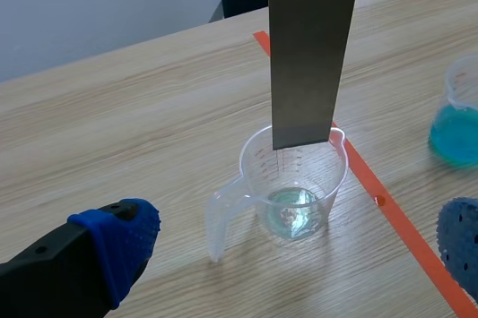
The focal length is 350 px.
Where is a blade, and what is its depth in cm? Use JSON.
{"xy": [310, 7], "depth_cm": 14.4}
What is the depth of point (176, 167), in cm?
41.7
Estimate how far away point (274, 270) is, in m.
0.34
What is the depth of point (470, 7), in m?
0.57
